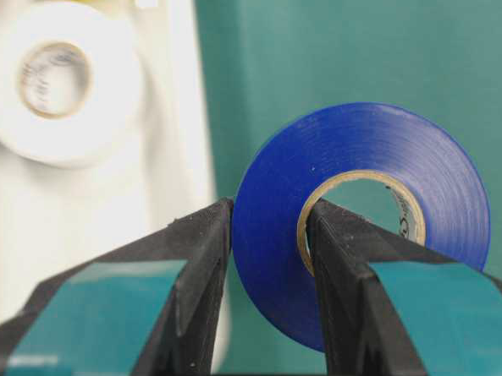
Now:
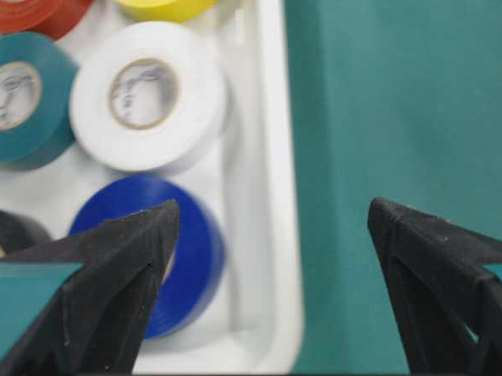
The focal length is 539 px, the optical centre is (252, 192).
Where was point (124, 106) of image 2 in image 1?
[37, 93]
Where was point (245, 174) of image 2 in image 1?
[165, 161]
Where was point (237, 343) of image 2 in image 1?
hidden
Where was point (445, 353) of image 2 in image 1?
on the gripper
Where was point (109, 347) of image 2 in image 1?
on the gripper
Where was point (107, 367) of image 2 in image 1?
on the gripper
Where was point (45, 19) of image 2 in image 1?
out of view
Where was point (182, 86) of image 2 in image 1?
[96, 72]
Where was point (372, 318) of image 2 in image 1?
hidden
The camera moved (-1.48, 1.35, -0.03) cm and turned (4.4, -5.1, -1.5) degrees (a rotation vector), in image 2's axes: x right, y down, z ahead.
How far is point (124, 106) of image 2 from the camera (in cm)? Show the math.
Match in image 1: (37, 93)
Lens distortion: small
Without the rotation = (37, 93) rotated by (-4.4, 5.1, 1.5) degrees = (95, 133)
Parallax in x = 95 - 124 = -29 px
Pixels from centre = 95 - 252 = -157 px
Depth = (focal length × move right - pixels from centre × move ahead) / parallax = (539 × (-1.48) - (-157) × (-0.03)) / (-29) = (-797.72 - 4.71) / (-29) = -802.43 / (-29) = 27.7 cm
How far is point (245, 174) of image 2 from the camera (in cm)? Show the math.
Match in image 1: (165, 161)
Lens distortion: small
Without the rotation = (165, 161) rotated by (-4.4, 5.1, 1.5) degrees = (214, 201)
Parallax in x = 214 - 245 = -31 px
Pixels from centre = 214 - 252 = -38 px
Depth = (focal length × move right - pixels from centre × move ahead) / parallax = (539 × (-1.48) - (-38) × (-0.03)) / (-31) = (-797.72 - 1.14) / (-31) = -798.86 / (-31) = 25.8 cm
